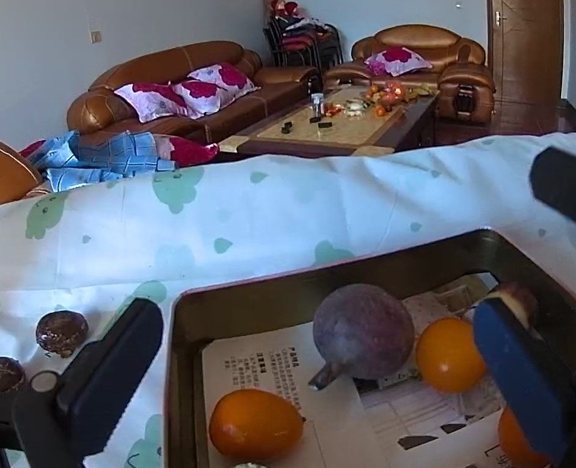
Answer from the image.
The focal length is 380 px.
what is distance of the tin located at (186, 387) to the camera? 18 cm.
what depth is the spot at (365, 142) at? 143 cm.
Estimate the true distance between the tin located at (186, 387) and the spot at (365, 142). 138 cm.
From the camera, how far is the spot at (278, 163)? 29 cm.
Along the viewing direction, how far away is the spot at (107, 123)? 213 cm.
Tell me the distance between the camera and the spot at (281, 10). 369 cm.
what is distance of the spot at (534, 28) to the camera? 293 cm.
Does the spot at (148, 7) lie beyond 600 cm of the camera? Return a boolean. False
